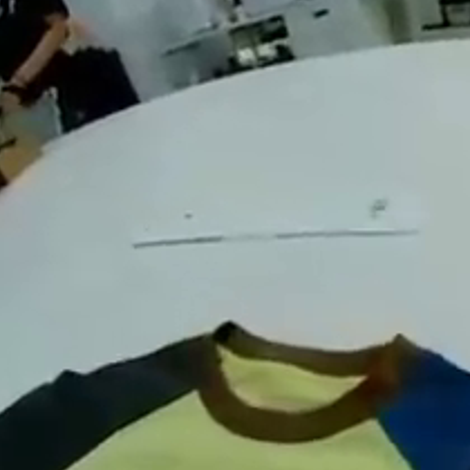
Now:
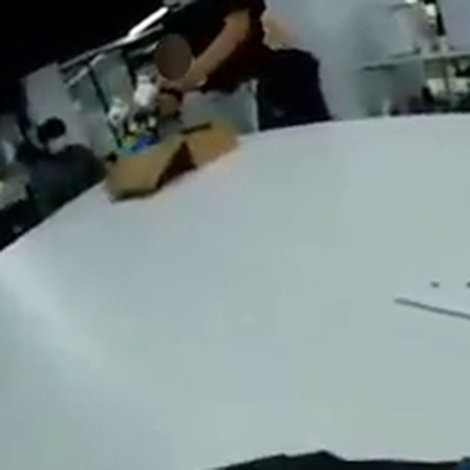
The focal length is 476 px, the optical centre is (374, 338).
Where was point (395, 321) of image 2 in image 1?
[130, 262]
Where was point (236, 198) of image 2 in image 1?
[35, 200]
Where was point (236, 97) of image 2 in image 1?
[39, 107]
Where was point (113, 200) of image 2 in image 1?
out of view
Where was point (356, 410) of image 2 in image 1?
[94, 336]
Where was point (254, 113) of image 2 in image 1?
[57, 119]
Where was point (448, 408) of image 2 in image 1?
[156, 315]
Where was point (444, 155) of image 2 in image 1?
[203, 117]
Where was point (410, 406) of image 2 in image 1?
[130, 321]
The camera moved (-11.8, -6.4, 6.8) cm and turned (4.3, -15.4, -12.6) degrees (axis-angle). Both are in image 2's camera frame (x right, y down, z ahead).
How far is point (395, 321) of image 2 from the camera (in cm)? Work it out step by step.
Same point in image 1: (130, 262)
Lens distortion: too large to triangulate
Estimated depth ≈ 40.0 cm
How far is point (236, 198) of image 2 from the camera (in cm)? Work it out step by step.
Same point in image 1: (35, 200)
Lens distortion: too large to triangulate
Estimated depth ≈ 79.1 cm
